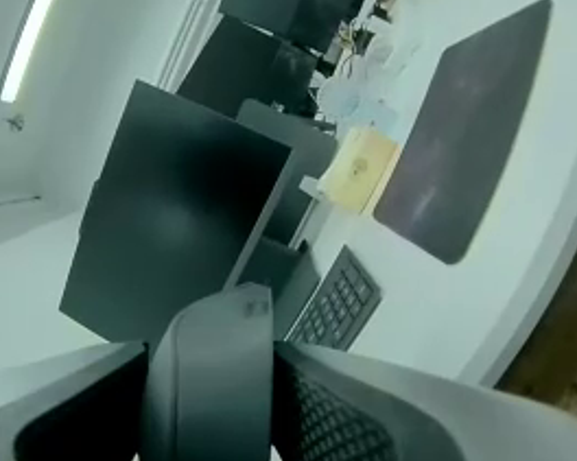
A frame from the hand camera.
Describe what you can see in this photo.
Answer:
A white desk is seen at a steep tilt, with dark monitors, a keypad-like keyboard, a dark flat mat and a yellowish box-like item on it. Clear plastic-looking items and clutter sit further back, and a bright strip light shows at the upper left. Parts of a gripper fill the bottom of the view.
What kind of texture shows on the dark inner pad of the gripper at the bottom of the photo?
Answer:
It has a raised, grid-like texture of small repeated shapes.
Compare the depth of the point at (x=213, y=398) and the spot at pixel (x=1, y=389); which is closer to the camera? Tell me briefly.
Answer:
It looks like the spot at pixel (x=1, y=389) is nearer.
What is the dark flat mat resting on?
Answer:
It is resting on the white desk.
